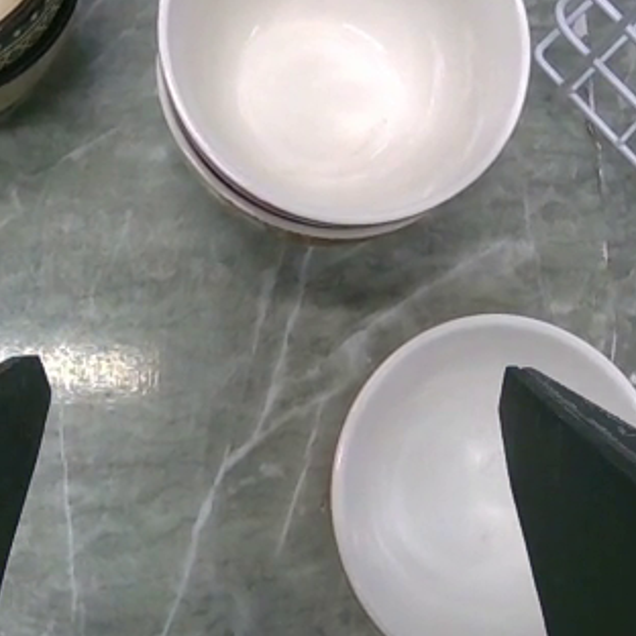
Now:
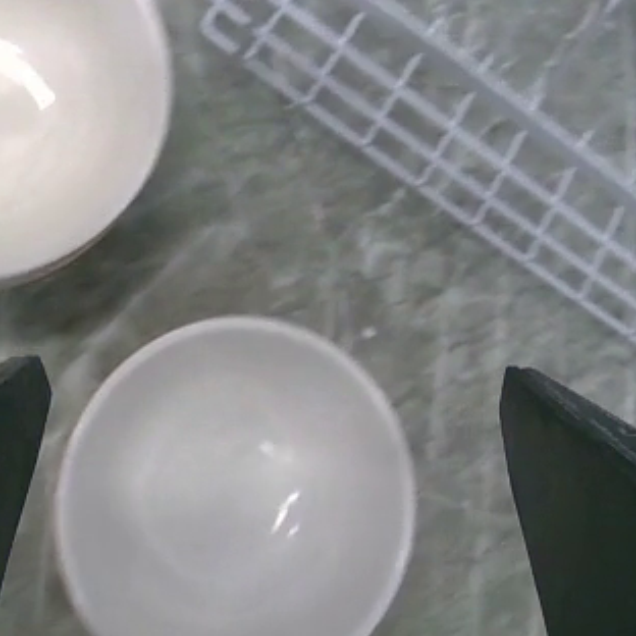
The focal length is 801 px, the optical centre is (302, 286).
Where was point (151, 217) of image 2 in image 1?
[446, 220]
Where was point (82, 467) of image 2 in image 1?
[365, 421]
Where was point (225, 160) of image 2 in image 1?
[526, 182]
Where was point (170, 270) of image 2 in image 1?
[456, 272]
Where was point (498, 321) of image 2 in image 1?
out of view
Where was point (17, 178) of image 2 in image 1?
[353, 153]
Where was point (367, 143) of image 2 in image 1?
out of view
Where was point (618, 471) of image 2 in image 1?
on the gripper
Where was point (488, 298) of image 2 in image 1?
out of view
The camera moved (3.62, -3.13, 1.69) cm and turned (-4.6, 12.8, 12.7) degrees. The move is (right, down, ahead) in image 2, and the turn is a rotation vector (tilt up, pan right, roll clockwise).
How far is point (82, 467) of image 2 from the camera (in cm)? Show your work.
In image 1: (365, 421)
Lens distortion: small
Corrected for the turn = (365, 421) rotated by (4.6, -12.8, -12.7) degrees = (208, 359)
Disparity in x = 208 - 82 = 126 px
Pixels from centre = 208 - 302 = -94 px
Depth = (focal length * move right - pixels from centre * move ahead) / disparity = (801 * 3.62 - (-94) * 1.69) / 126 = (2899.62 - (-158.86)) / 126 = 3058.48 / 126 = 24.3 cm
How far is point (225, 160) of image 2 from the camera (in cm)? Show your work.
In image 1: (526, 182)
Lens distortion: small
Corrected for the turn = (526, 182) rotated by (4.6, -12.8, -12.7) degrees = (310, 94)
Disparity in x = 310 - 225 = 85 px
Pixels from centre = 310 - 302 = 8 px
Depth = (focal length * move right - pixels from centre * move ahead) / disparity = (801 * 3.62 - 8 * 1.69) / 85 = (2899.62 - 13.52) / 85 = 2886.1 / 85 = 34.0 cm
